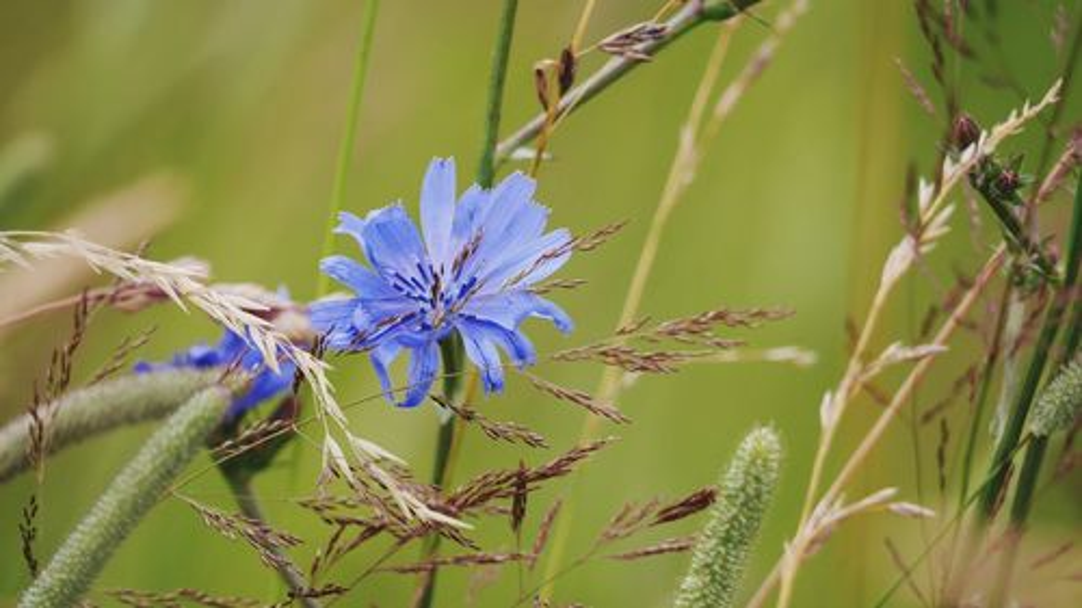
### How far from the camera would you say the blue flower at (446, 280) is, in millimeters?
Approx. 367 millimeters.

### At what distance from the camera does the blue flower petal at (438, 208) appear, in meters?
Approx. 0.372 meters.

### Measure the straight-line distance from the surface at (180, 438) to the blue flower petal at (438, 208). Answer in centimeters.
Approx. 5.2 centimeters.

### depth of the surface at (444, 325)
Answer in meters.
Approx. 0.368 meters.

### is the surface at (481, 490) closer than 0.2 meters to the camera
No.

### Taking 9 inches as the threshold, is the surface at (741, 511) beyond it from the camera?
Yes.

